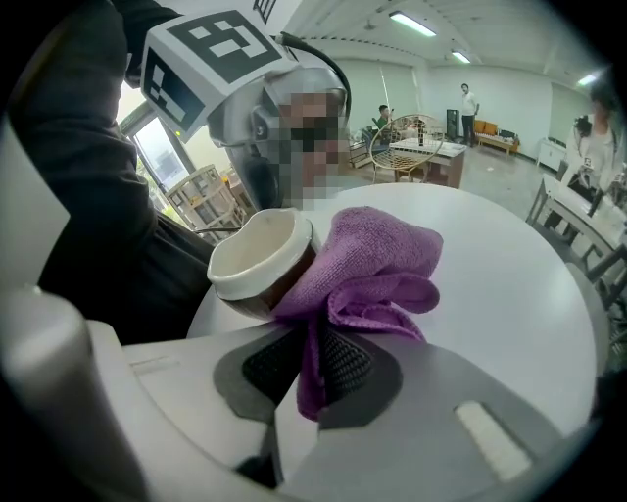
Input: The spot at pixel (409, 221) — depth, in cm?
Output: 18.6
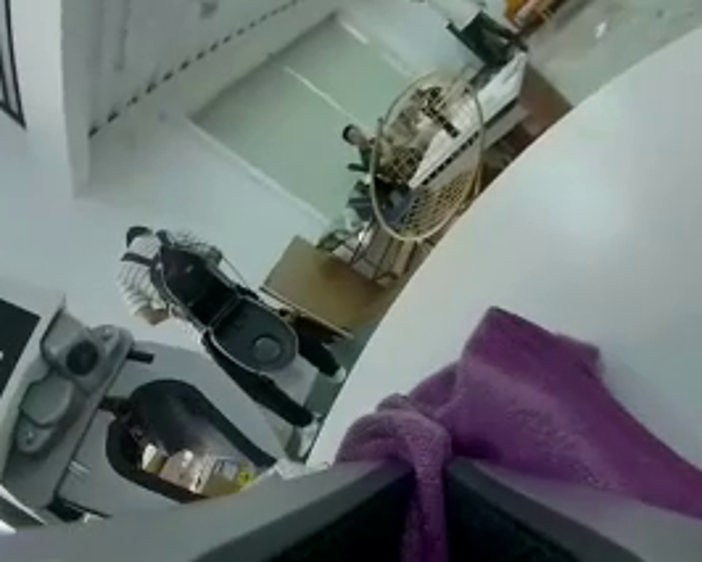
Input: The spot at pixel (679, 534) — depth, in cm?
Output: 5.2
